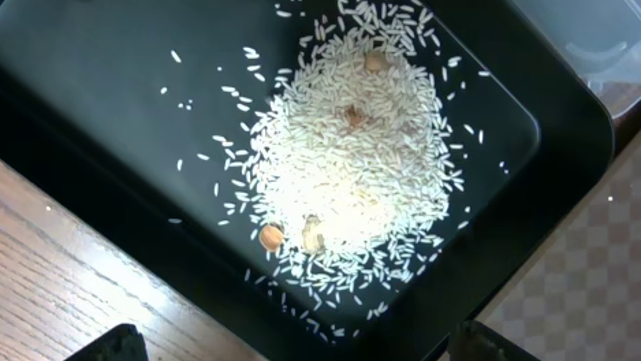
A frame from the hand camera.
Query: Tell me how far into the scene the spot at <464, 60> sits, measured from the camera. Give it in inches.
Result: Around 9.0 in.
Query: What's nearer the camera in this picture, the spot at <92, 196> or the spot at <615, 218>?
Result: The spot at <92, 196>.
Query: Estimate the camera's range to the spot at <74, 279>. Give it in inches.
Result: Around 9.1 in.
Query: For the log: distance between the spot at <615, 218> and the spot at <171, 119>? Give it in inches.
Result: Around 9.8 in.
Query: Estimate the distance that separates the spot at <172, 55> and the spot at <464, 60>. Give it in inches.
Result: Around 5.7 in.
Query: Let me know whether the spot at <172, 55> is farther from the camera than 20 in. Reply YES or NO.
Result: NO.
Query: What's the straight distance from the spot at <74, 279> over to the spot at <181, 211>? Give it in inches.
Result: Around 2.8 in.
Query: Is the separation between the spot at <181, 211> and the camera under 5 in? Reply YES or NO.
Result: NO.
